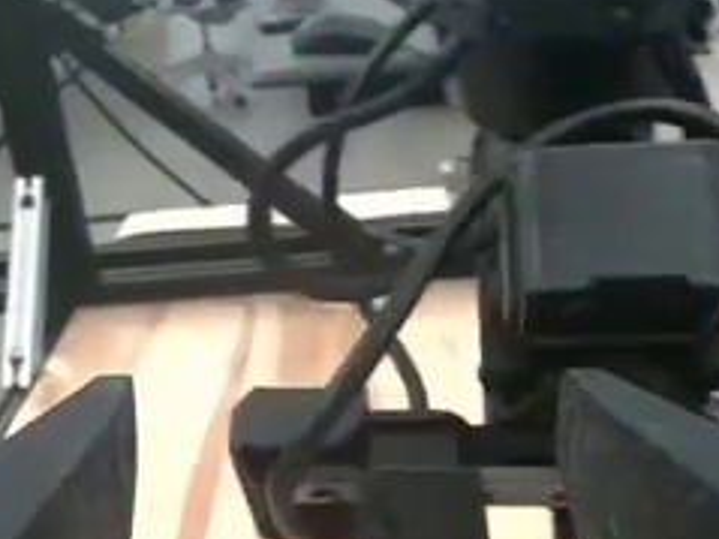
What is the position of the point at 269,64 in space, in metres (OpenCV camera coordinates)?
(-0.100, -0.220, 1.045)

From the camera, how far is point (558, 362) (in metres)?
0.237

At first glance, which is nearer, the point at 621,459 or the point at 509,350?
the point at 621,459

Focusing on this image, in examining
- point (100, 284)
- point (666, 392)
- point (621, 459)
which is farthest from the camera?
point (100, 284)

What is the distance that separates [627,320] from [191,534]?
0.324 meters

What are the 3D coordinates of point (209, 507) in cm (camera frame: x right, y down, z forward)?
(-7.9, 12.2, 50.1)

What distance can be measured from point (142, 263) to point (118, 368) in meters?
0.128

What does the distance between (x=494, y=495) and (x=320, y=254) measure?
19.54 inches

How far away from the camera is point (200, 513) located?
49.7 cm

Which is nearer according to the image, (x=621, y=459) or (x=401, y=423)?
(x=621, y=459)

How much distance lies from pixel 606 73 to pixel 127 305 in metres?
0.524

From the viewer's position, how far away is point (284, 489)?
0.240 meters

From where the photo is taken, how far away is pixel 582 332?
8.74 inches

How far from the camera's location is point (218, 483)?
1.703 feet

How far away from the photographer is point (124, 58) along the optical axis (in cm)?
65.6

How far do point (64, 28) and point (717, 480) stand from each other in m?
0.631

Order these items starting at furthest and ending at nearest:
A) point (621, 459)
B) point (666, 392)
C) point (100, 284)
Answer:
point (100, 284), point (666, 392), point (621, 459)

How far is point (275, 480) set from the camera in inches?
9.35

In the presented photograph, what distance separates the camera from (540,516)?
476 millimetres

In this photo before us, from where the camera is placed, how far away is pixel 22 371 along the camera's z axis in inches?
24.73

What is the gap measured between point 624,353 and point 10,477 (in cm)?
17.9

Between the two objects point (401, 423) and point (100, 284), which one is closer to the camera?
point (401, 423)

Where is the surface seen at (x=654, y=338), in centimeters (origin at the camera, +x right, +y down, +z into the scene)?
(6.5, 1.5, 22.6)
